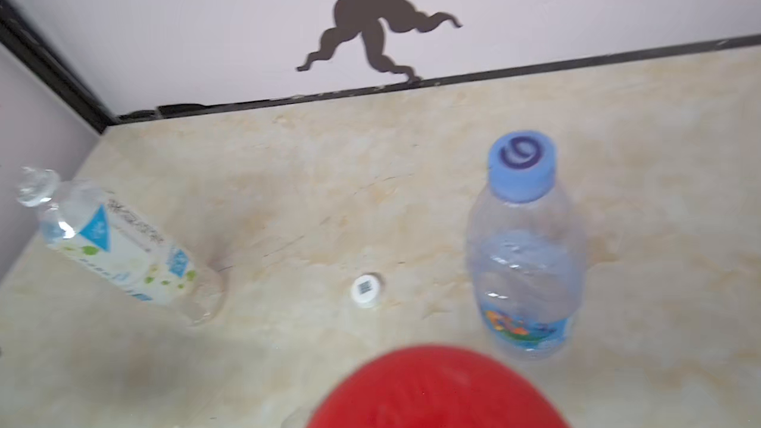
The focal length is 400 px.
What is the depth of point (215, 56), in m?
0.643
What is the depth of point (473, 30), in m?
0.513
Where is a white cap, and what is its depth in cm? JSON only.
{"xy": [365, 288], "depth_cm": 40.1}
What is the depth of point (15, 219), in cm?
68.4
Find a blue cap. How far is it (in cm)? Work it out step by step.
Position in the image: (524, 154)
Opposite edges: (522, 131), (522, 202)
Size in the image = 202 − 131 = 71 px
Actual size ≈ 3.3 cm
Distance = focal length × actual size ÷ size in the image = 400 × 3.3 ÷ 71 = 18.6 cm
